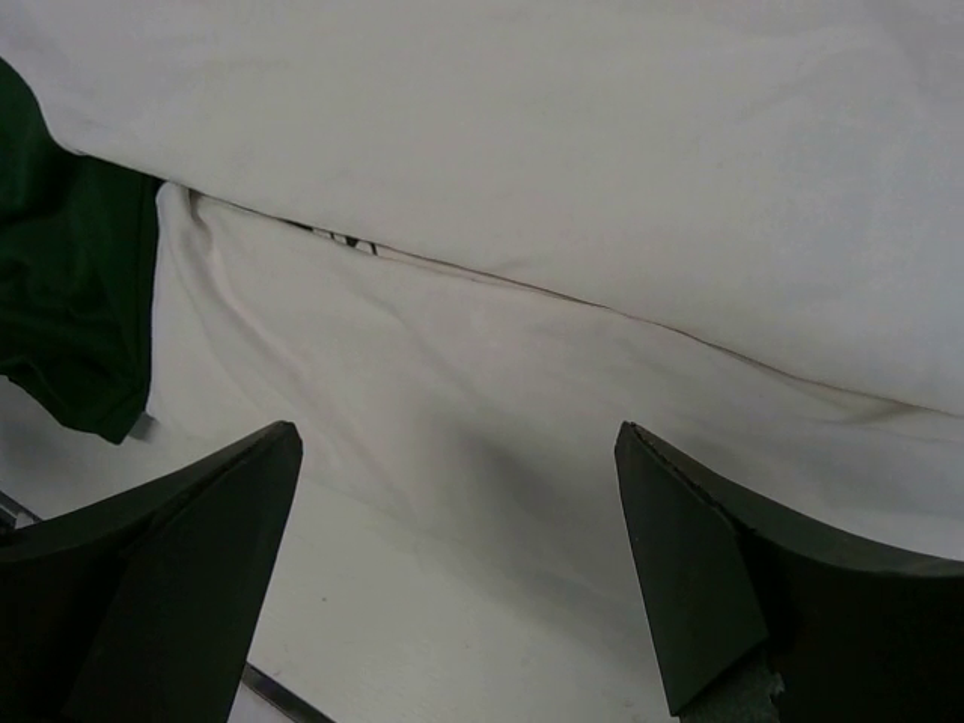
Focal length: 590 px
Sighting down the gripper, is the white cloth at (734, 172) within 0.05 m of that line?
no
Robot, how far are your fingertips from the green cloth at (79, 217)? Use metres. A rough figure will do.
Approximately 0.25 m.
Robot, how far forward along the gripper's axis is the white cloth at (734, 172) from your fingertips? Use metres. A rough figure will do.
Roughly 0.09 m.
